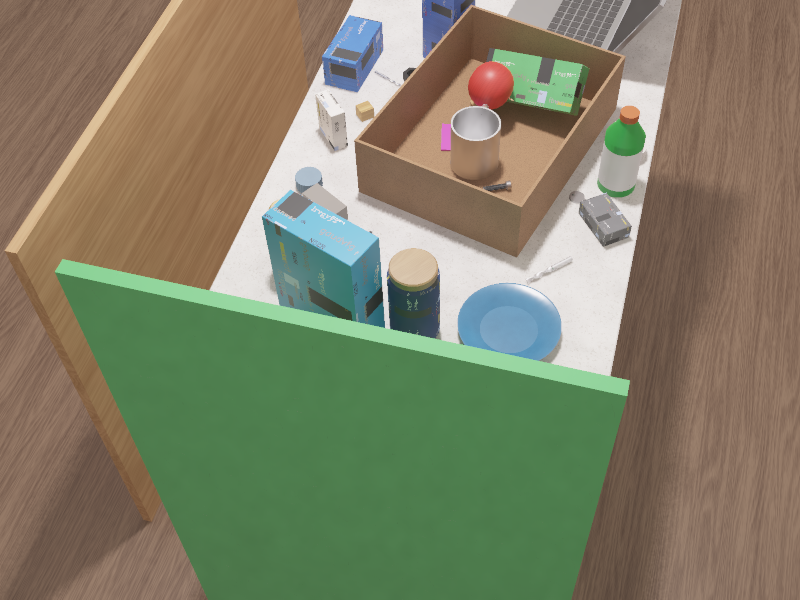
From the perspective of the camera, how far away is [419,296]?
4.770 feet

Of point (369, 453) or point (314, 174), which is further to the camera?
point (314, 174)

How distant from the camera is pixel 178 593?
2.117m

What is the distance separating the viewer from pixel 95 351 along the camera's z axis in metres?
1.313

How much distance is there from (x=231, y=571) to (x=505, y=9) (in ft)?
3.914

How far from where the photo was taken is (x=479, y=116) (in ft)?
5.738

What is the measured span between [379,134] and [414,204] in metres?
0.136

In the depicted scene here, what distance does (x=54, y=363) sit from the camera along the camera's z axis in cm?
247.4

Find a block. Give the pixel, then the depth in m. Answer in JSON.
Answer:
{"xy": [365, 111], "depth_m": 1.847}

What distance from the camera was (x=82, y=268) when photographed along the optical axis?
1.190 metres

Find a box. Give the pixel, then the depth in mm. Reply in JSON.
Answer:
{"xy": [323, 261], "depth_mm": 1396}

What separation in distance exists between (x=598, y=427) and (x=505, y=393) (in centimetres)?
10.8

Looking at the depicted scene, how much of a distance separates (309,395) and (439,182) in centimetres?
51.2

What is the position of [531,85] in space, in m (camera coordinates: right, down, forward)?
(0.229, -0.374, 1.798)

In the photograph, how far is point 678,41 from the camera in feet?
10.270

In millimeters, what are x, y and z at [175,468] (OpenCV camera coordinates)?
(-334, 251, 1534)

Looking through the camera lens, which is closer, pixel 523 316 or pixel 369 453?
pixel 369 453

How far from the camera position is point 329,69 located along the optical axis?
189.1cm

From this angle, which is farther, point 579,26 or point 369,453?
point 579,26
